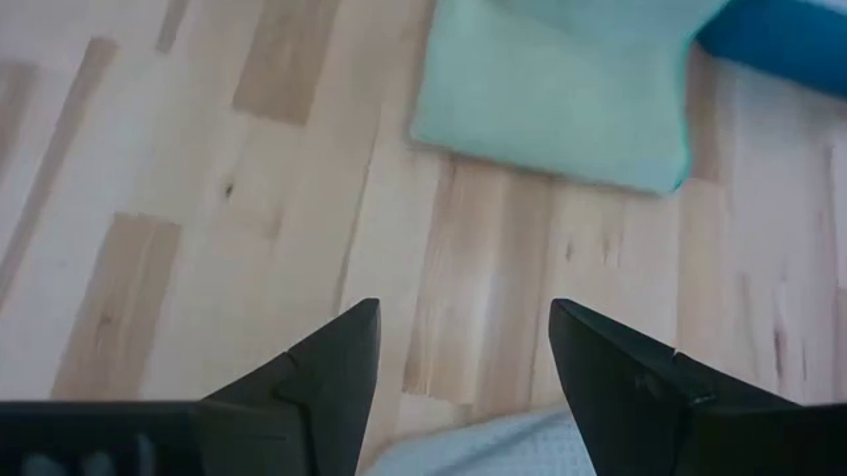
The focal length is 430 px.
Seen from the wrist camera, the green towel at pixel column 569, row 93 sits off the gripper axis vertically, at 5 centimetres up.
The side-to-side move that centers the gripper on the green towel is 9 centimetres right.
The fingertips would draw even with the green towel after a forward move of 23 centimetres.
